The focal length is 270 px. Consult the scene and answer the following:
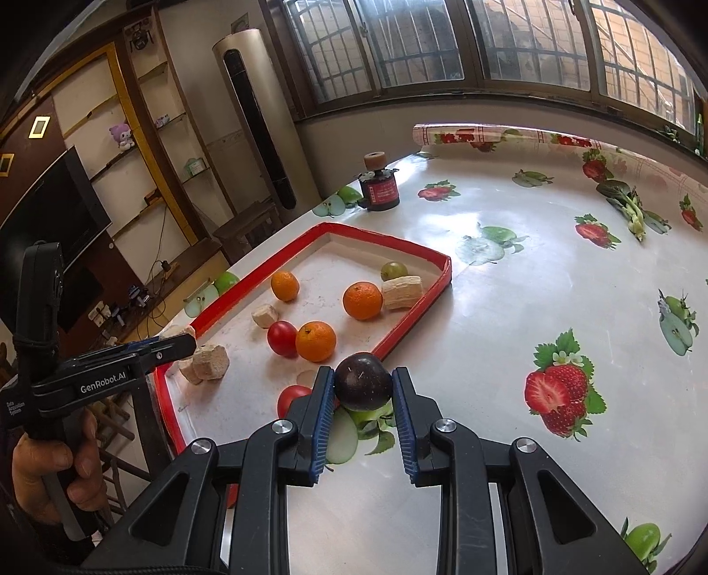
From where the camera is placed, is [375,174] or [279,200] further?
[279,200]

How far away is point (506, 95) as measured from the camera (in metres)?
0.841

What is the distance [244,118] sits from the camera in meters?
1.437

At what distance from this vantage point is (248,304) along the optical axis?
1.072 ft

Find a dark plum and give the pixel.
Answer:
(363, 387)

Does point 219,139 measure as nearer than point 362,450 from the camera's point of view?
No

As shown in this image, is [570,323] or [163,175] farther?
[163,175]

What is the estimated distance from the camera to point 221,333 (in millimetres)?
299

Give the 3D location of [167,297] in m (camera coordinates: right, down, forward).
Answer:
(-1.224, -0.048, 1.406)

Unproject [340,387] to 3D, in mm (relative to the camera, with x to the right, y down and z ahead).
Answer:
(-9, 35, 110)

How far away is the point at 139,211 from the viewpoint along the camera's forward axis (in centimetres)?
138.4

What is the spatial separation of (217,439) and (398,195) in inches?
16.55

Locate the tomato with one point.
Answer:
[292,395]

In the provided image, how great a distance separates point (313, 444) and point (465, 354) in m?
0.168

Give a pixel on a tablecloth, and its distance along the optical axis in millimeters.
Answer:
[509, 310], 225 millimeters

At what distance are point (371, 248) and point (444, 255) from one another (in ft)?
0.345

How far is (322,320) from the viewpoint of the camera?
0.272 m

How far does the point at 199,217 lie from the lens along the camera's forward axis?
1.701m

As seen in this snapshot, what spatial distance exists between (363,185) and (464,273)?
227mm

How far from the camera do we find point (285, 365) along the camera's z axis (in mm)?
242
